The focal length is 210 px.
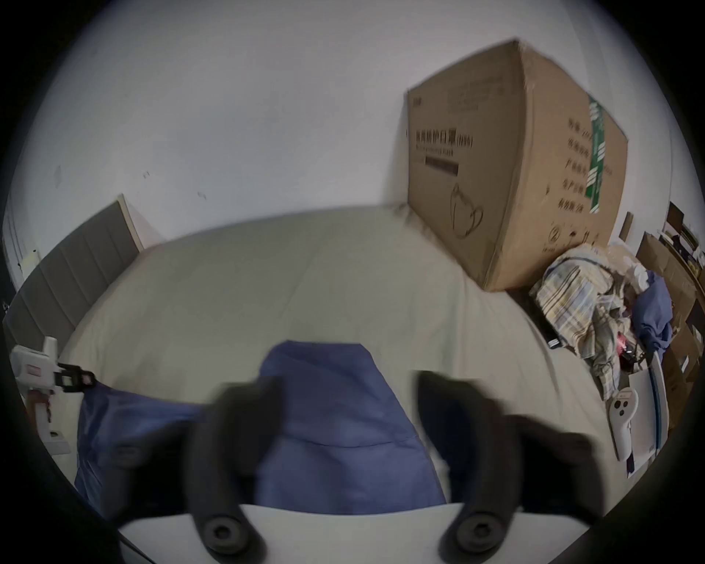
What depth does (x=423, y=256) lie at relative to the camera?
1.580 feet

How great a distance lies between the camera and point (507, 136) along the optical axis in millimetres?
222

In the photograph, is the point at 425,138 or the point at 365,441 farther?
the point at 425,138

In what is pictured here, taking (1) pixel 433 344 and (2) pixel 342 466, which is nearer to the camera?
(2) pixel 342 466

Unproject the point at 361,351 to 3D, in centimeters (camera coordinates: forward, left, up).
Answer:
(27.5, -1.3, -9.5)

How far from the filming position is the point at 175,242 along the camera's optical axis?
29.96 inches

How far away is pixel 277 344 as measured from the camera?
302 millimetres

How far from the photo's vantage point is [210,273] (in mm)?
487

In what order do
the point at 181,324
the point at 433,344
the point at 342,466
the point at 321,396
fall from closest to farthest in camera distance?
1. the point at 342,466
2. the point at 321,396
3. the point at 433,344
4. the point at 181,324

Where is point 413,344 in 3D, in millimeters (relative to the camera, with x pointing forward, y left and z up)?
(289, -89, -90)

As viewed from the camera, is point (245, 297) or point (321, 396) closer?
point (321, 396)

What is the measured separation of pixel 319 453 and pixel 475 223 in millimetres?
473

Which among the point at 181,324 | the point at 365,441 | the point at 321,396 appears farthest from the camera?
the point at 181,324

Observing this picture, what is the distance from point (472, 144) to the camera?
32.5 cm

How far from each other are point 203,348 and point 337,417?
26.1cm

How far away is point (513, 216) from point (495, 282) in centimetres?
14.0

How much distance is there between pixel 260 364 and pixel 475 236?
46.7cm

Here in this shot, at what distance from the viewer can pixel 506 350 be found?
0.256 m

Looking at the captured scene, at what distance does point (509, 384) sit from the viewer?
21.2 cm

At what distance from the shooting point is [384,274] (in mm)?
432

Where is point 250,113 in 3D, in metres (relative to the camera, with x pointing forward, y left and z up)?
(0.568, 0.396, 0.657)

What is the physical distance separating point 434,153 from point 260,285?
1.920ft

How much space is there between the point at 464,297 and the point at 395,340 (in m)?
0.169
